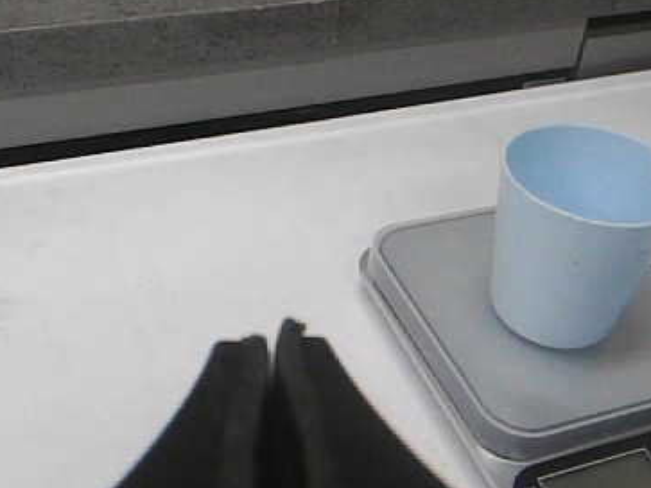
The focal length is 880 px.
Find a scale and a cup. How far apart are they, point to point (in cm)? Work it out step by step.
Scale: pixel (632, 453), depth ≈ 38.2 cm
Cup: pixel (592, 198), depth ≈ 41.9 cm
Gap across the image ≈ 11.0 cm
Depth gap = 41.9 - 38.2 = 3.7 cm
Distance = sqrt(gap across the image^2 + depth gap^2) = sqrt(11.0^2 + 3.7^2) = 11.6 cm
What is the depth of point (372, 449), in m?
0.086
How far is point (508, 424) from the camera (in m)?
0.374
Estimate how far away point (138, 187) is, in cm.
56.0
